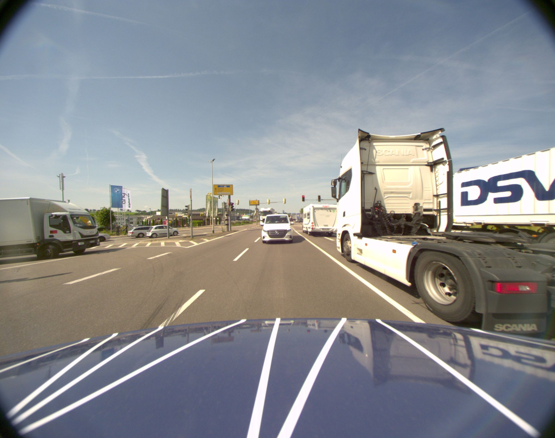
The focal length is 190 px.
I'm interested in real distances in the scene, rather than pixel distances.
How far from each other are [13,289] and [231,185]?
70.7 ft

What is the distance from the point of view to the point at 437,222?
18.8ft

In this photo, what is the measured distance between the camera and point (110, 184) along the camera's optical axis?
30800 mm

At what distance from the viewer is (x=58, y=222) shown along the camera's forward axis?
12.0 meters

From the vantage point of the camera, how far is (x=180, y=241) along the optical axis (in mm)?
16533

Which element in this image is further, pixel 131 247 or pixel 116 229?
pixel 116 229

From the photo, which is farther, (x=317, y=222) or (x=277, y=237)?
(x=317, y=222)

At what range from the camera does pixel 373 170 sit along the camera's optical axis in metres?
5.75

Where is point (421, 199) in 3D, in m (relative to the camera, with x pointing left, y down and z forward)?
(-4.16, -0.62, 5.68)

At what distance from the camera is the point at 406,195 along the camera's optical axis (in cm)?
565

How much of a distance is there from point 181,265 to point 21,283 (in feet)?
14.9

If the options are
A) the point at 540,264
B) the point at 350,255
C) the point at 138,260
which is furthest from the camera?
the point at 138,260

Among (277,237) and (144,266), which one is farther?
(277,237)

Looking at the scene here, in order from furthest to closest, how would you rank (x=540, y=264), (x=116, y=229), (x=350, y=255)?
(x=116, y=229) → (x=350, y=255) → (x=540, y=264)

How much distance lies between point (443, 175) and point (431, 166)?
431 millimetres

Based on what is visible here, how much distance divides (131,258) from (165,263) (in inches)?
128

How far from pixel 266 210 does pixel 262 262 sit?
35599 mm

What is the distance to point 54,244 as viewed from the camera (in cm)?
1197

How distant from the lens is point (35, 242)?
10.9m

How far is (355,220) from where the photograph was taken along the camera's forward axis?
5.70 m

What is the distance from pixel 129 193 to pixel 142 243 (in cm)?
2373

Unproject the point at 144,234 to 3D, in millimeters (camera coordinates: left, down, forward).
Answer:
(17655, 1817, 25732)

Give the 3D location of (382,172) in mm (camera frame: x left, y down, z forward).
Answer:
(-3038, -1442, 5713)
